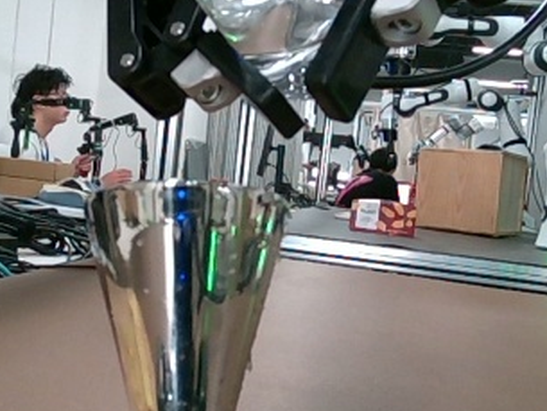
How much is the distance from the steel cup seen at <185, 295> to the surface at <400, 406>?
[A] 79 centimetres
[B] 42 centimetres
B
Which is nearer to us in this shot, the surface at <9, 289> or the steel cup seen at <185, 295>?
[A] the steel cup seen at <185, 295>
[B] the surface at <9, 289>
A
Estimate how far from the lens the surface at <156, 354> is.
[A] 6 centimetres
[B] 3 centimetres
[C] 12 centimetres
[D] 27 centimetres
C
